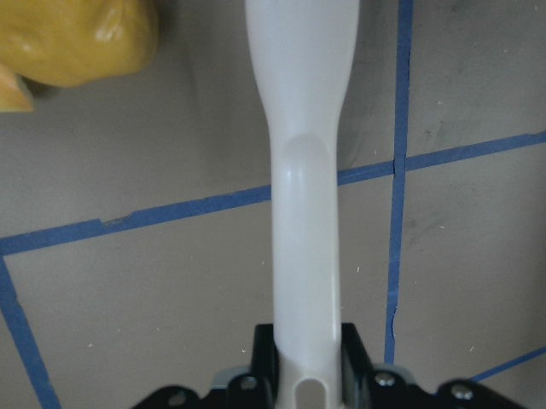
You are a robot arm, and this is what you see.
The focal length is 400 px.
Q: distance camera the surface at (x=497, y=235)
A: Depth: 12.9 in.
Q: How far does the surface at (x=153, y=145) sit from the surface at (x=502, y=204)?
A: Around 10.6 in.
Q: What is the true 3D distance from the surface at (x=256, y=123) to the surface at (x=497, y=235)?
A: My estimate is 9.2 in.
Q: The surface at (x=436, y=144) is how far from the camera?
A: About 10.7 in.
